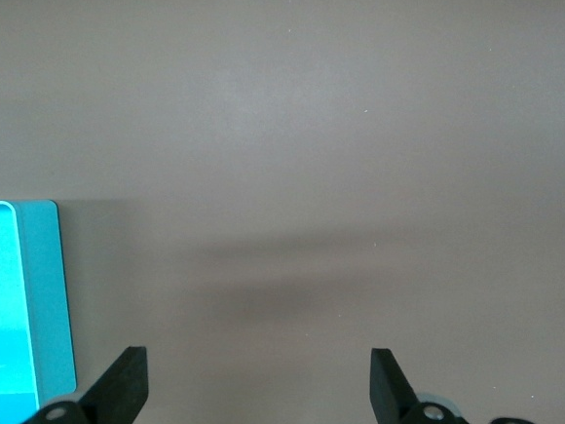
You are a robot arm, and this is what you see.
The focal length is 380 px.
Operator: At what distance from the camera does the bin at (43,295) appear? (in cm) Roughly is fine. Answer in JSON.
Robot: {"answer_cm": 50}
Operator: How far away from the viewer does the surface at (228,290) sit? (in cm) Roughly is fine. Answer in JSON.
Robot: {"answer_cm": 57}
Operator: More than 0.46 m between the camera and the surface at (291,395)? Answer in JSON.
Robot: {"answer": true}
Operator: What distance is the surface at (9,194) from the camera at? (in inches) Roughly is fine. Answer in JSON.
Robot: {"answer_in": 21}
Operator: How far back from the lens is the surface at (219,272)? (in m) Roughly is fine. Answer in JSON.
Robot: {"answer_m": 0.56}
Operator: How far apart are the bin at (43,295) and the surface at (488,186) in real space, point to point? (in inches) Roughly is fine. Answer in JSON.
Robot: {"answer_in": 25}
